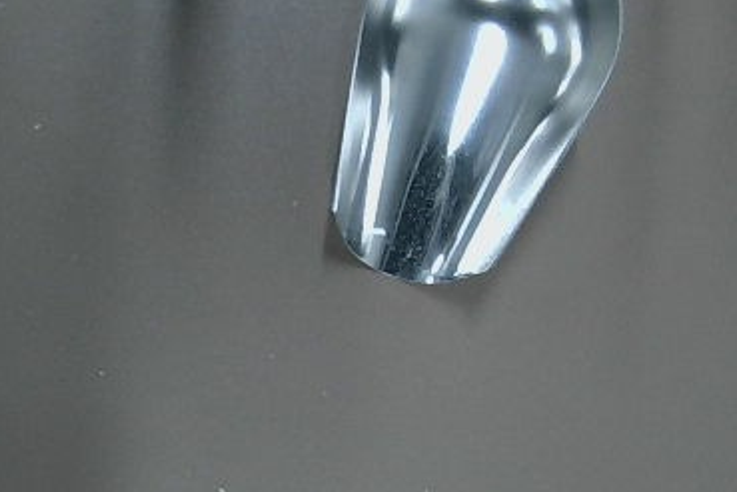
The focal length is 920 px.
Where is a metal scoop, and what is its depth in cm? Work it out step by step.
Location: (488, 41)
Edge pixels: (359, 53), (599, 95)
Span in the image = √((599 - 359)² + (95 - 53)²) = 244 px
Actual span ≈ 9.4 cm
Depth = focal length · actual span / span in the image = 920 · 9.4 / 244 = 35.4 cm
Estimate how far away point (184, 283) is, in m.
0.377
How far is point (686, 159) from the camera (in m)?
0.393
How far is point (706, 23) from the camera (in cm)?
39.5
